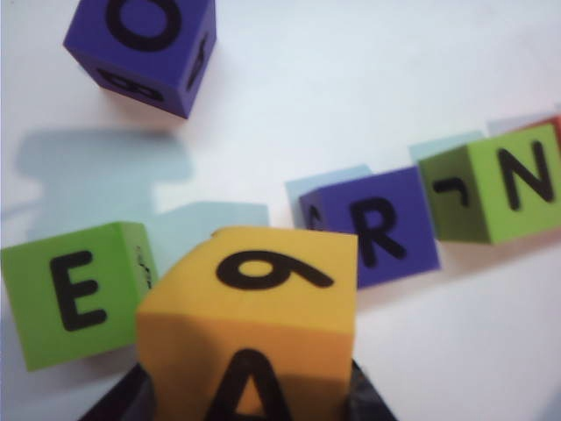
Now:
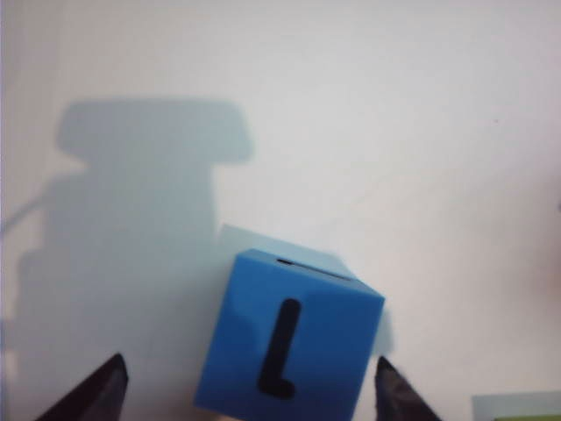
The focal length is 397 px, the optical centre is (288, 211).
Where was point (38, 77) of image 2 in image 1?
out of view
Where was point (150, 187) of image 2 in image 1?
out of view
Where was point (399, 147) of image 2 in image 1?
out of view
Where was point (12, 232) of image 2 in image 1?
out of view
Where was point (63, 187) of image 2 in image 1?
out of view
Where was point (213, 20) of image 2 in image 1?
out of view
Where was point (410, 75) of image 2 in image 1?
out of view
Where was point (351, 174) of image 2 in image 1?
out of view
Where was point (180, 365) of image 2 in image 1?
out of view
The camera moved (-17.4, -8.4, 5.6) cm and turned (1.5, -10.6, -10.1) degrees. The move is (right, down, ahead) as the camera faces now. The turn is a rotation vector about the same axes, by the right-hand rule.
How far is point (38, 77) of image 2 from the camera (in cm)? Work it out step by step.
Match in image 1: out of view, so can't triangulate
Depth by eye ≈ 18.7 cm
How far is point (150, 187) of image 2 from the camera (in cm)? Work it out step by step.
Match in image 1: out of view, so can't triangulate
Depth by eye ≈ 18.3 cm
